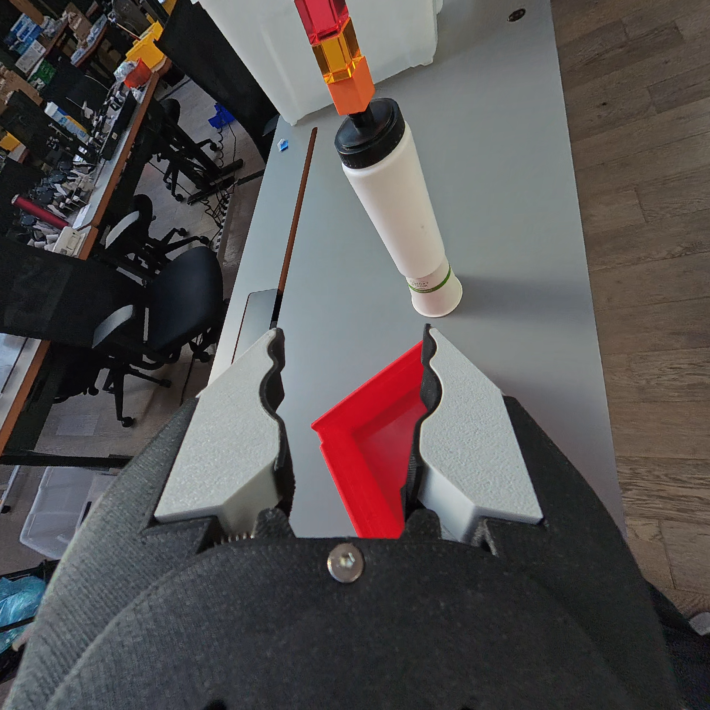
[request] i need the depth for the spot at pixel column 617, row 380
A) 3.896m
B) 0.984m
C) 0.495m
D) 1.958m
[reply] B) 0.984m
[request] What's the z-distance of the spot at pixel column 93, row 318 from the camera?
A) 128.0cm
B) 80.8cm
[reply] A) 128.0cm
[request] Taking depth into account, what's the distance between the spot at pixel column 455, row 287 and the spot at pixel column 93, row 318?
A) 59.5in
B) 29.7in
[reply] A) 59.5in
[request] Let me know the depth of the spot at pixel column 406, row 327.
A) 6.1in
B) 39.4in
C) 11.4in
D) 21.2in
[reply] D) 21.2in
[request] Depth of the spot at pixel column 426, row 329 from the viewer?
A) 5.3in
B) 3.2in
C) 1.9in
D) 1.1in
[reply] A) 5.3in
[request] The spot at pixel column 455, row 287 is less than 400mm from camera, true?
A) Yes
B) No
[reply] B) No
